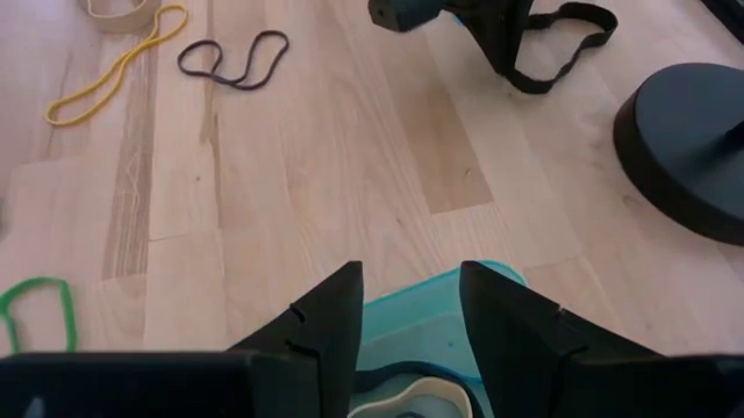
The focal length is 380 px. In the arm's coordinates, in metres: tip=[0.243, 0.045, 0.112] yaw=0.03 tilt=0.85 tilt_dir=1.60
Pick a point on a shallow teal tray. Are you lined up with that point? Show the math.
Shallow teal tray: at (412, 319)
Spot straight below the gripper: (392, 343)
Gap right in the image: about 0.012 m
Gap up in the image: about 0.014 m
Image right, in the arm's axes = (cos(yaw), sin(yaw)) = (cos(0.03), sin(0.03)) = (1.000, 0.030)
Image up, in the arm's axes = (-sin(yaw), cos(yaw)) = (-0.030, 1.000)
Move = gap right * image right + gap up * image up = 0.012 * (1.000, 0.030) + 0.014 * (-0.030, 1.000) = (0.012, 0.014) m
New position = tip + move = (0.243, 0.045) + (0.012, 0.014) = (0.255, 0.059) m
Length of the move = sqrt(0.012^2 + 0.014^2) = 0.018 m
Lined up (within 0.02 m)? 0.018 < 0.02, so yes
